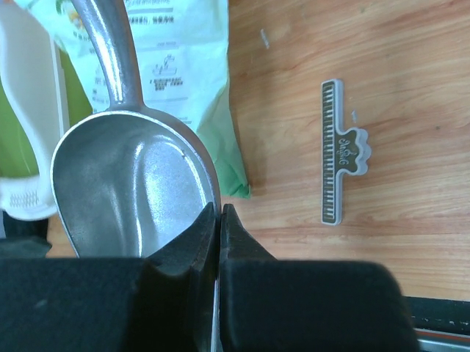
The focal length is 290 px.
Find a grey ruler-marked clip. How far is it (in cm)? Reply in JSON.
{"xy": [346, 152], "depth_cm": 27.7}
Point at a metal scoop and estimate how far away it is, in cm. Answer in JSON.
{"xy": [134, 177], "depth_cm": 15.5}
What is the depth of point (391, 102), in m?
0.268
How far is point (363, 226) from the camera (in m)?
0.285
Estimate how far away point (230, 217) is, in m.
0.121
